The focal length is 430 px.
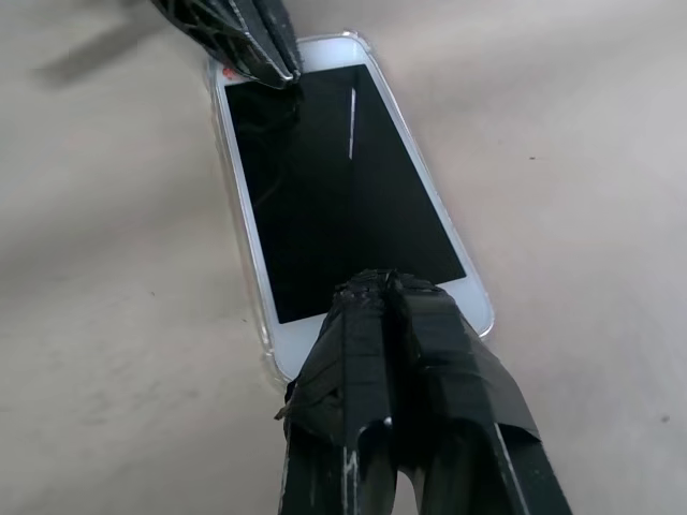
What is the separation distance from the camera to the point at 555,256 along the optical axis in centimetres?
12.2

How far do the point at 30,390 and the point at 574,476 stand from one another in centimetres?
13.4

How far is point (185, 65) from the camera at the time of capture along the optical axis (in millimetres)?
148

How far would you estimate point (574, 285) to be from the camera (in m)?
0.12

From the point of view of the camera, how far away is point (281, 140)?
138 mm

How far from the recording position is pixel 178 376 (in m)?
0.11

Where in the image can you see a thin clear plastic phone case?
[256,311]

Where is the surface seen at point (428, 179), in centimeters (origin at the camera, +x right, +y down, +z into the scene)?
(2.9, -2.5, 13.4)

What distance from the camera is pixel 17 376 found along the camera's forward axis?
106 mm

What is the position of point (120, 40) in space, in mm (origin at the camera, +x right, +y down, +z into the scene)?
(-79, -79, 152)

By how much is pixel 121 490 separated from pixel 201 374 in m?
0.03

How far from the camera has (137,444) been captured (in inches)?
3.95

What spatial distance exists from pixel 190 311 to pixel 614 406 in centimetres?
11.2

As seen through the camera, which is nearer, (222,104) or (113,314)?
(113,314)

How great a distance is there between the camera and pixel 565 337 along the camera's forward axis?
11.2 cm

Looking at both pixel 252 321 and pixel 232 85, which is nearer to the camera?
pixel 252 321
